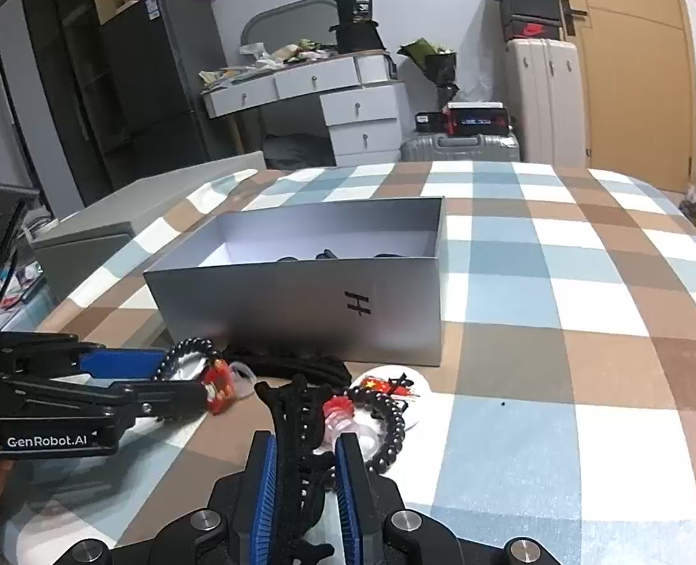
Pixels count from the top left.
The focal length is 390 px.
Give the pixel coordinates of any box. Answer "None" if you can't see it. column 316, row 297
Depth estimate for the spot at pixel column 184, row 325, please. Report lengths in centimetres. Around 24.4 cm.
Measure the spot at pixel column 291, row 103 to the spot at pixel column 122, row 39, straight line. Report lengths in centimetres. Estimated: 108.4 cm.
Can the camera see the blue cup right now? No
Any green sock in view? No
